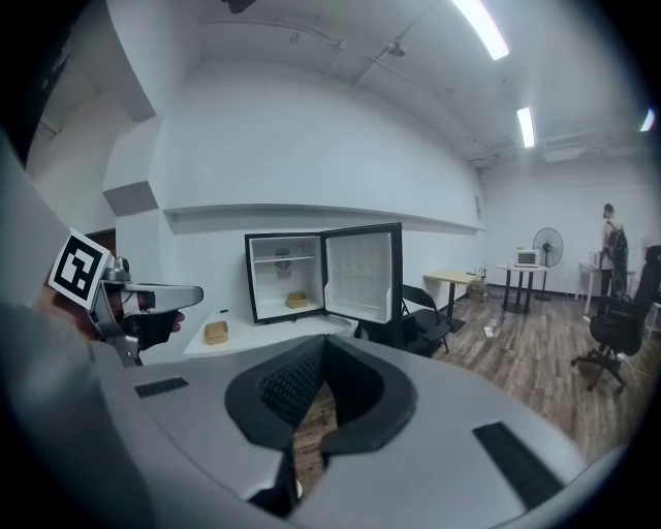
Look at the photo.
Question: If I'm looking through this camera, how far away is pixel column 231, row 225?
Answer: 39.8 inches.

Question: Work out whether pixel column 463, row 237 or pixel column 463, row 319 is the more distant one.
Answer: Pixel column 463, row 237.

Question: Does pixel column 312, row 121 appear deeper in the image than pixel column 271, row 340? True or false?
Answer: True.

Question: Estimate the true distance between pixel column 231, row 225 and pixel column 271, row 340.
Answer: 33.3 inches.

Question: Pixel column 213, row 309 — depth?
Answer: 38.5 inches.

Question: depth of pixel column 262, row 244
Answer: 36.6 inches.

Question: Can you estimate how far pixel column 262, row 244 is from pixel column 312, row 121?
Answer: 43.9 inches.

